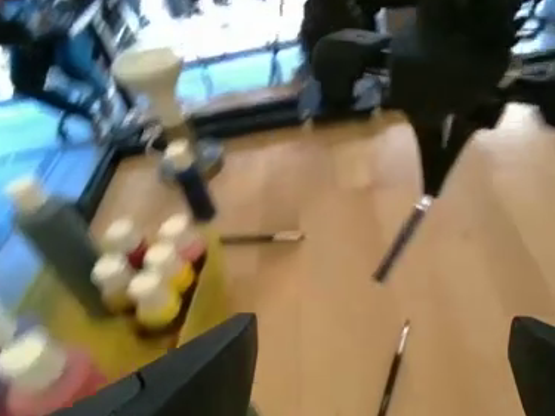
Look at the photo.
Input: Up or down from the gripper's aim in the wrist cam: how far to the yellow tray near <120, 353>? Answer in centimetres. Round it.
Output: down: 20
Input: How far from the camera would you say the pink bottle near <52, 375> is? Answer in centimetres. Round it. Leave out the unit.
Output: 27
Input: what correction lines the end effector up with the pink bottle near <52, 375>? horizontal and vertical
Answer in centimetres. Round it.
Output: left: 17 / down: 10
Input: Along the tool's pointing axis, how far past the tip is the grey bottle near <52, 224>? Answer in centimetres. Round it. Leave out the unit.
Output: 31
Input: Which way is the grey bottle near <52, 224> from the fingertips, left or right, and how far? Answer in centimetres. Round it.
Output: left: 26
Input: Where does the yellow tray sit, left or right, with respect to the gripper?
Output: left
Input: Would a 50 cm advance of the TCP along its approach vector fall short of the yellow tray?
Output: Nope
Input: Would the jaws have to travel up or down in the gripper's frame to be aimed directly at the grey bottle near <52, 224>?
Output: down
